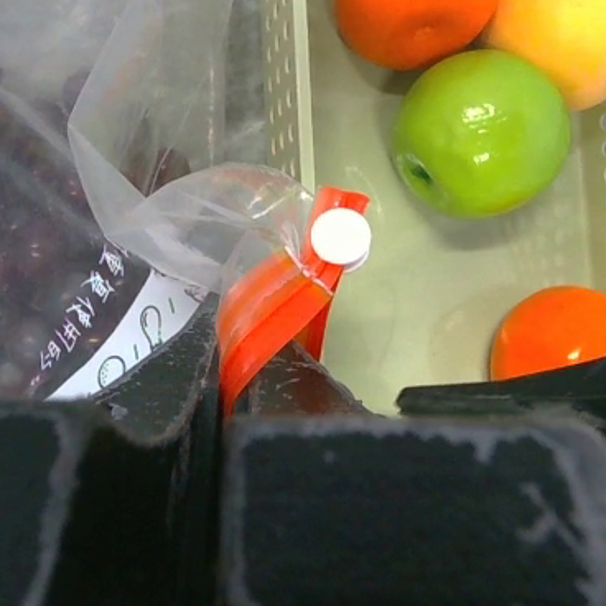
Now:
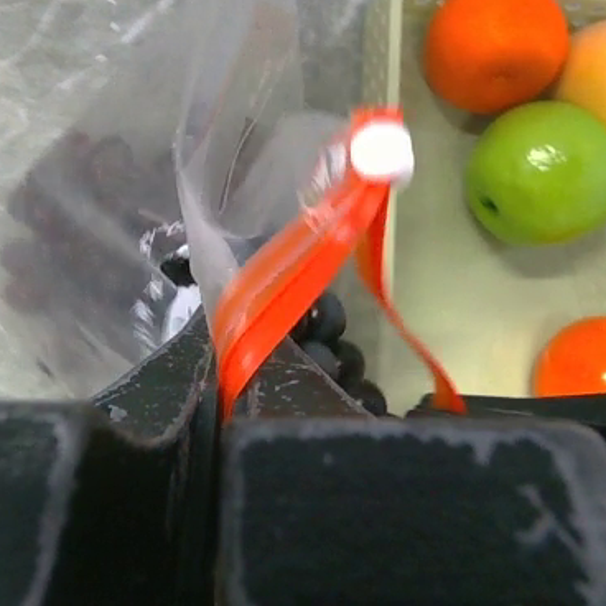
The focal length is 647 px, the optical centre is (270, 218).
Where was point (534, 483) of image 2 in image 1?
on the gripper
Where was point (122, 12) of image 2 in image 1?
out of view
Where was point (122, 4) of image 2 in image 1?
out of view
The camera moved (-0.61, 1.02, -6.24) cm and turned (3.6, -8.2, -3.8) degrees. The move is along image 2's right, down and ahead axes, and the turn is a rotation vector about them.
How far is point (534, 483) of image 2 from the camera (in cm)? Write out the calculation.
In image 1: it moves with the camera, so can't triangulate
Estimated depth ≈ 3.8 cm
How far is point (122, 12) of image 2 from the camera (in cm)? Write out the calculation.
In image 1: out of view, so can't triangulate
Estimated depth ≈ 37.3 cm
